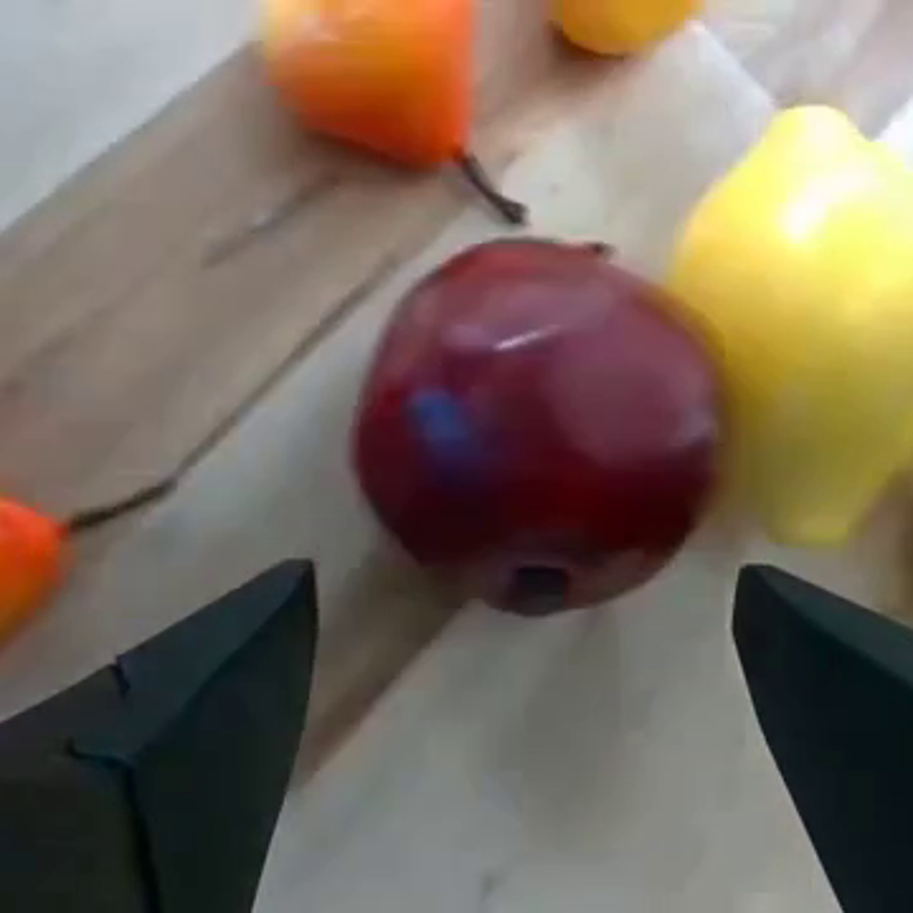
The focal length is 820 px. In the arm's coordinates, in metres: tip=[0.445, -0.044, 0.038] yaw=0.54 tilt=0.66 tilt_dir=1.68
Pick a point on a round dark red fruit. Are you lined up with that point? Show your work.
Round dark red fruit: pixel (536, 424)
Going straight down, the gripper lands at: (522, 606)
Gap right in the picture ≈ -0.006 m
Gap up in the picture ≈ 0.019 m
Picture right, in the arm's axes = (cos(yaw), sin(yaw)) = (cos(0.54), sin(0.54)) = (0.858, 0.514)
Picture up, in the arm's axes = (-sin(yaw), cos(yaw)) = (-0.514, 0.858)
Move = gap right × picture right + gap up × picture up = -0.006 × (0.858, 0.514) + 0.019 × (-0.514, 0.858) = (-0.015, 0.013) m
Target = tip + move = (0.445, -0.044) + (-0.015, 0.013) = (0.430, -0.031) m
Length of the move = √((-0.015)² + 0.013²) = 0.01985 m
Lined up (within 0.02 m)? 0.01985 < 0.02, so yes
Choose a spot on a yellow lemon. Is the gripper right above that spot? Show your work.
Yellow lemon: pixel (830, 320)
Going straight down, the gripper lands at: (522, 606)
Gap right in the picture ≈ 0.037 m
Gap up in the picture ≈ 0.036 m
Picture right, in the arm's axes = (cos(yaw), sin(yaw)) = (cos(0.54), sin(0.54)) = (0.858, 0.514)
Picture up, in the arm's axes = (-sin(yaw), cos(yaw)) = (-0.514, 0.858)
Move = gap right × picture right + gap up × picture up = 0.037 × (0.858, 0.514) + 0.036 × (-0.514, 0.858) = (0.013, 0.050) m
Target = tip + move = (0.445, -0.044) + (0.013, 0.050) = (0.458, 0.006) m
Length of the move = √(0.013² + 0.050²) = 0.052 m
Lined up (within 0.02 m)? 0.052 ≥ 0.02, so no
